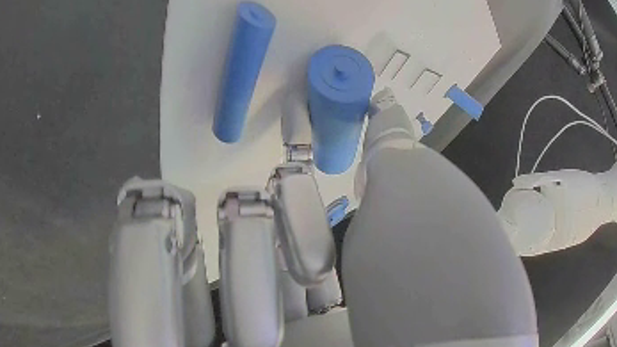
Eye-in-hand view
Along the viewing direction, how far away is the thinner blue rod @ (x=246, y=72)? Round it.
Around 0.08 metres.
